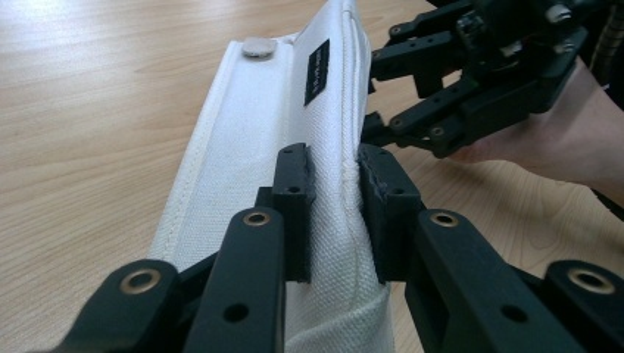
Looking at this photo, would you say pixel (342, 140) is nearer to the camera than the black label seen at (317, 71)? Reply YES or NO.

YES.

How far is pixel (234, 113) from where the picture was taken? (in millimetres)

219

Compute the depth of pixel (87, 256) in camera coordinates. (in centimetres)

15.0

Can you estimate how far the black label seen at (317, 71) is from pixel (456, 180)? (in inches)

6.4

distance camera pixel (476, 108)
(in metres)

0.152

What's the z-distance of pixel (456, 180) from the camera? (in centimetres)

26.0

